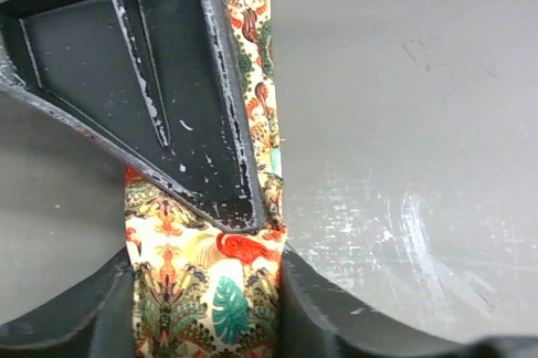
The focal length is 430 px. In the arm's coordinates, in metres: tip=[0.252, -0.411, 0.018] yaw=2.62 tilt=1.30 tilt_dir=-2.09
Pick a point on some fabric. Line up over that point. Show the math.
Fabric: at (206, 303)
Going straight down, the gripper lands at: (208, 249)
Offset right in the picture ~ 0.000 m
Offset up in the picture ~ -0.023 m
Picture right, in the arm's axes = (cos(yaw), sin(yaw)) = (cos(2.62), sin(2.62)) = (-0.867, 0.498)
Picture up, in the arm's axes = (-sin(yaw), cos(yaw)) = (-0.498, -0.867)
Move = offset right * picture right + offset up * picture up = 0.000 * (-0.867, 0.498) + (-0.023) * (-0.498, -0.867) = (0.011, 0.020) m
New position = tip + move = (0.252, -0.411) + (0.011, 0.020) = (0.263, -0.391) m
Length of the move = sqrt(0.011**2 + 0.020**2) = 0.023 m
Lined up to begin with (within 0.02 m)? 0.023 >= 0.02, so no
